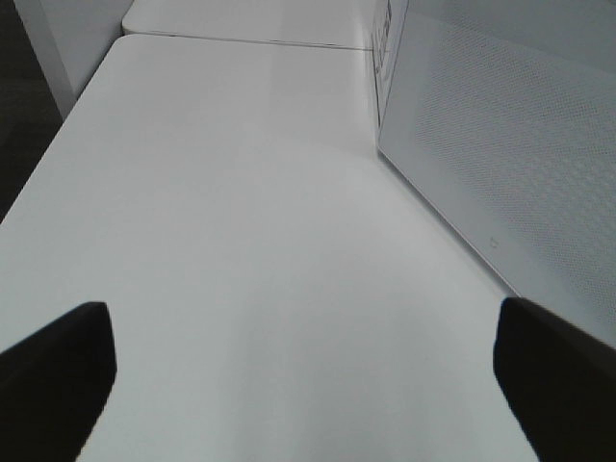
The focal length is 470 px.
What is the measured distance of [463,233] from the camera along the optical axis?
433 mm

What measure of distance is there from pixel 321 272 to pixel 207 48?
1.295ft

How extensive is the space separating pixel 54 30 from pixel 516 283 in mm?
537

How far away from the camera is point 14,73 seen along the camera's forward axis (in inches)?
69.44

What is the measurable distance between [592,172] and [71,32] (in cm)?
55.8

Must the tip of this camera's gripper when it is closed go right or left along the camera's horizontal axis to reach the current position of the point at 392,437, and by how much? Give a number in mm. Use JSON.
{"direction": "right", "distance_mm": 57}

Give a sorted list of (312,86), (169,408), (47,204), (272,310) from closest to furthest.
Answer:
(169,408), (272,310), (47,204), (312,86)

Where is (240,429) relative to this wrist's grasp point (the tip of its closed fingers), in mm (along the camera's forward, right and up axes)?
(192, -43, -112)

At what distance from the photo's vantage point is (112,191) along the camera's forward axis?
458mm

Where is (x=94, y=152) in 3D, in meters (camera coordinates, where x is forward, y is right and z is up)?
(0.496, -0.219, 0.060)

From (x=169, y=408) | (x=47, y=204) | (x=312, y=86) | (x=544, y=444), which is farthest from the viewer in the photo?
(x=312, y=86)

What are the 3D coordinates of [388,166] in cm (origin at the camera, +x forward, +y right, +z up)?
(50.7, 8.8, 4.7)

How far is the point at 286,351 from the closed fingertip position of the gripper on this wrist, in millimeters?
243

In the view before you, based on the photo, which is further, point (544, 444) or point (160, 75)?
point (160, 75)

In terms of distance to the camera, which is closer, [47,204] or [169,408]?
[169,408]

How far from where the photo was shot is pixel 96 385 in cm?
11.1

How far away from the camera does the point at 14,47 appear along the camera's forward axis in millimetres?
1877

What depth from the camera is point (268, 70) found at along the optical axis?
0.619 meters

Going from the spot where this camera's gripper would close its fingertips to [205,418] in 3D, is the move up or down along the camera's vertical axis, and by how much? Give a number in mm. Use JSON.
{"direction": "down", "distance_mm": 106}

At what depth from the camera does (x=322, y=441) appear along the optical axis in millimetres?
311

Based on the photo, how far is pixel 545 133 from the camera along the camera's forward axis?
1.045 feet

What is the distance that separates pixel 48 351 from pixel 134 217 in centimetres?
36.1

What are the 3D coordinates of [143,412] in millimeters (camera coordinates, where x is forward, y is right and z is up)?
(317, -107, -134)

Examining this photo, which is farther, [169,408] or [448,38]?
[448,38]

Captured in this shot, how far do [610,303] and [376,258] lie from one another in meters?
0.174

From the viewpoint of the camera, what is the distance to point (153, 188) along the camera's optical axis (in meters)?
0.464

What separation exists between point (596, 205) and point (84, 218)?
40.3 cm
